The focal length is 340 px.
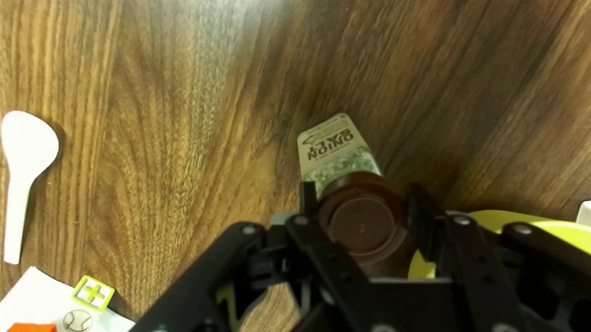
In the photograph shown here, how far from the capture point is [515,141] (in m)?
0.270

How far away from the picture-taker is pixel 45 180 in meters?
0.266

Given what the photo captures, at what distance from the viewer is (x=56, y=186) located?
0.269 meters

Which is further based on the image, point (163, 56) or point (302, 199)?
point (163, 56)

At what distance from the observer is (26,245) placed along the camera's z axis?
11.39 inches

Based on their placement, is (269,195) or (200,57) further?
(269,195)

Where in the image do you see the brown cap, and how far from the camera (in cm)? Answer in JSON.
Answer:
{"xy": [363, 224], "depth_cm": 15.9}

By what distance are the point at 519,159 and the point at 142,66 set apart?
0.968 feet

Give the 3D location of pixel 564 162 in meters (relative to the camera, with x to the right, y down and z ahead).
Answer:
(0.220, -0.003, 0.279)

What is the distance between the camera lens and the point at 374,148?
0.267 m

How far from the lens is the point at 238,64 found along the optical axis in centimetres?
23.6

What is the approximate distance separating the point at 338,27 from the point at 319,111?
0.191 ft

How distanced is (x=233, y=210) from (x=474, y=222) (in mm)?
198

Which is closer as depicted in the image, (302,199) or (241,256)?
(241,256)

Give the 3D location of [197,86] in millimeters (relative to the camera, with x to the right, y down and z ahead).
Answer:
(-69, -56, 242)

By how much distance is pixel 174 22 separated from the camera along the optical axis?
0.224 metres

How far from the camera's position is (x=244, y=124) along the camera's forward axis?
0.254 m

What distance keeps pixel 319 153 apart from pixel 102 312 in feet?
0.769
